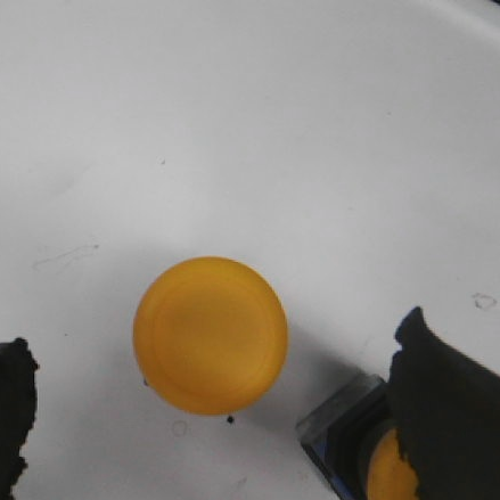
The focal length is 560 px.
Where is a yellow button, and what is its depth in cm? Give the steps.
Pixel: (208, 319)
Endpoints: (210, 257), (210, 414)
Size in pixels = 414 - 257 = 157 px
Physical size ~ 3.8 cm
Depth = focal length * physical size / size in pixels = 560 * 3.8 / 157 = 13.6 cm
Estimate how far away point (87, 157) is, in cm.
21.7
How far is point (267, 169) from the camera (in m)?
0.222
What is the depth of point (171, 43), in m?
0.226
